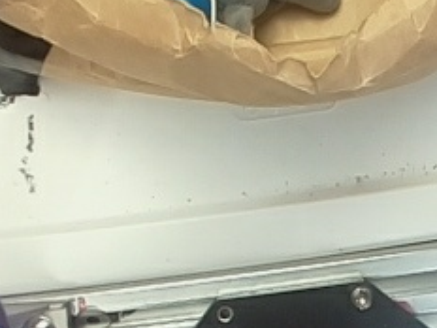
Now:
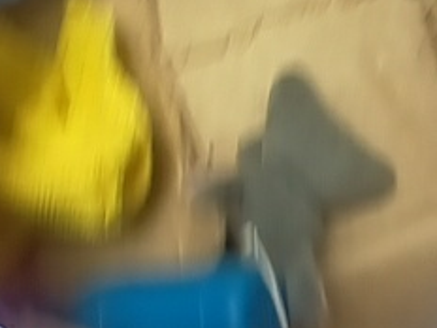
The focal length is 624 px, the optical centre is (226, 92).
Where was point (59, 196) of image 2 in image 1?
out of view
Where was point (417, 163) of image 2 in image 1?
out of view
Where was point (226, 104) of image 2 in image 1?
out of view
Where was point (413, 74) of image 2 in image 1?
out of view
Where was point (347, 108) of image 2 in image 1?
out of view
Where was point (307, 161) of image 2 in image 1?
out of view
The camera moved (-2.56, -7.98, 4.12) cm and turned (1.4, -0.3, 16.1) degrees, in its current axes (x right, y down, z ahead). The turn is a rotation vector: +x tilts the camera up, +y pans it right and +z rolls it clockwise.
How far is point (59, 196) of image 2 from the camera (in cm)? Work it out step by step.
Same point in image 1: out of view, so can't triangulate
Estimated depth: about 20.6 cm
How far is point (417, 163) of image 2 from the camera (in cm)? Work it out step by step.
Same point in image 1: out of view, so can't triangulate
Estimated depth: about 24.7 cm
